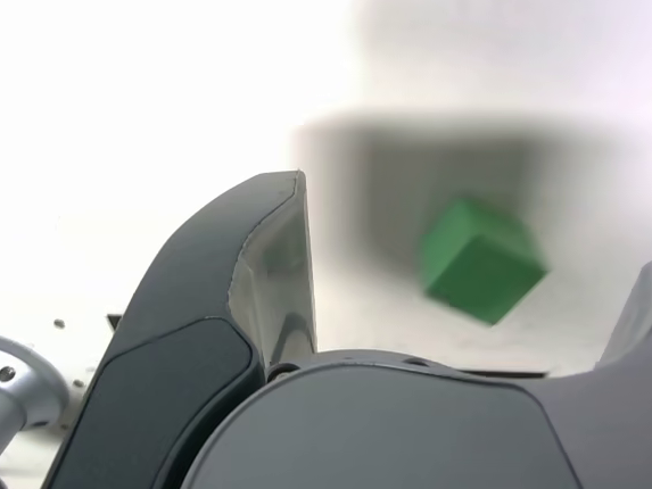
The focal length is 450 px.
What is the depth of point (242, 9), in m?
0.189
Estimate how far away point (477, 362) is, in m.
0.279
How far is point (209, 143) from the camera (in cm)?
22.5
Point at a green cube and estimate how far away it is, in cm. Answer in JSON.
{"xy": [481, 260], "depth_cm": 19.3}
